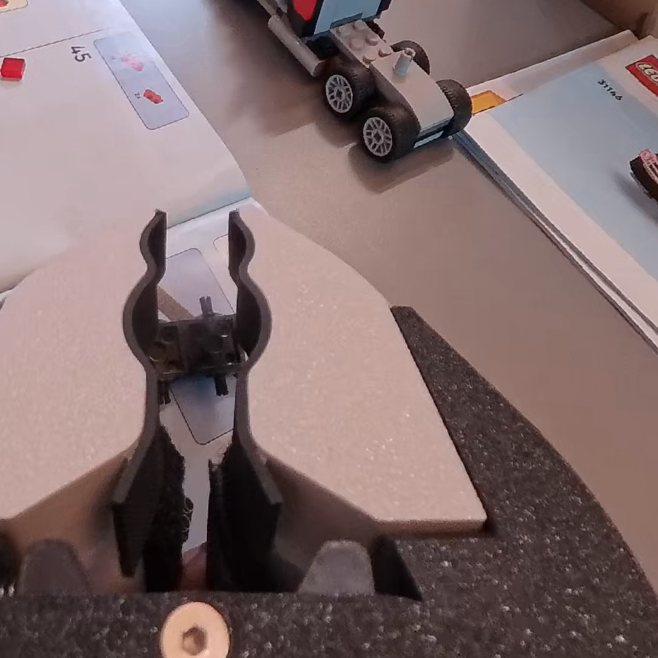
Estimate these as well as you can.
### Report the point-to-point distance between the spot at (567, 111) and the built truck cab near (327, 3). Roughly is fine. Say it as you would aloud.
eleven centimetres

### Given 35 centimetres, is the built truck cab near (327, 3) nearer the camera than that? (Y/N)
Y

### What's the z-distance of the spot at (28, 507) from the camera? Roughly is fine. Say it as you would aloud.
six centimetres

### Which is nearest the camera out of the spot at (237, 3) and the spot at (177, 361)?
the spot at (177, 361)

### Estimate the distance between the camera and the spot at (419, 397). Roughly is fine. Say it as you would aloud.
nine centimetres

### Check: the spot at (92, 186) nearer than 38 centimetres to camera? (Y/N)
Y

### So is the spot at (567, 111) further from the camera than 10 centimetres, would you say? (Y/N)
Y

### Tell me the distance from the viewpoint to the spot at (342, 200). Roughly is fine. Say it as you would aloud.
twenty-one centimetres

